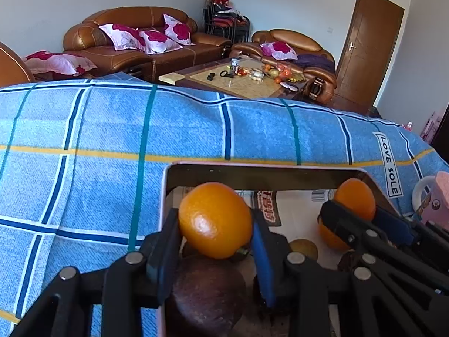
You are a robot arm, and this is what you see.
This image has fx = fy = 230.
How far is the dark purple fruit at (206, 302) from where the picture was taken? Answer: Looks like 8.7 centimetres.
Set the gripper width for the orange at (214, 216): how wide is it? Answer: Looks like 3.3 centimetres.
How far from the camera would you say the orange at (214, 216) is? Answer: Maybe 9.9 centimetres.
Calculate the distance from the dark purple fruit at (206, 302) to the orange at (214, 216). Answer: Roughly 4.0 centimetres in a straight line.
